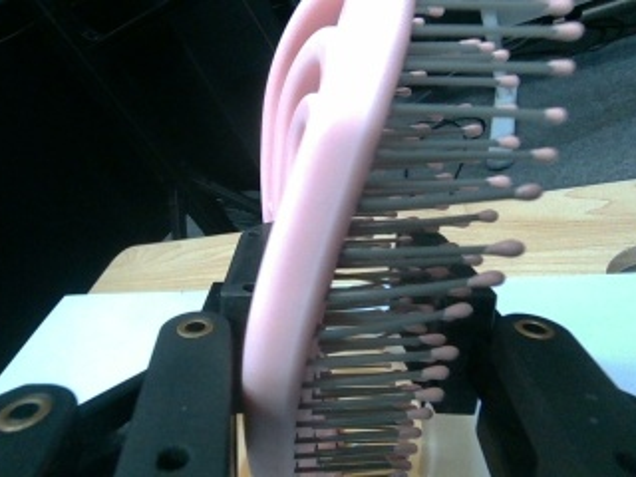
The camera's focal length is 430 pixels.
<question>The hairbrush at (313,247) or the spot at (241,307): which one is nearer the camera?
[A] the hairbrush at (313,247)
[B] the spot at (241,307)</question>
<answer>[A]</answer>
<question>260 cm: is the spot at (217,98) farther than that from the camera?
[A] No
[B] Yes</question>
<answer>[A]</answer>
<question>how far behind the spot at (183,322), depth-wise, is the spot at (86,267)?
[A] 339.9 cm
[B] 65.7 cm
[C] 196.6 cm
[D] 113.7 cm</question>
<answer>[D]</answer>
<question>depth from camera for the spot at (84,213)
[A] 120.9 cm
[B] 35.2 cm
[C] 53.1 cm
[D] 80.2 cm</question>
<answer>[A]</answer>
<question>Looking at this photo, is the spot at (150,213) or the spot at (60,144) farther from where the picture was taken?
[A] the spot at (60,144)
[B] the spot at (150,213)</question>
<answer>[B]</answer>
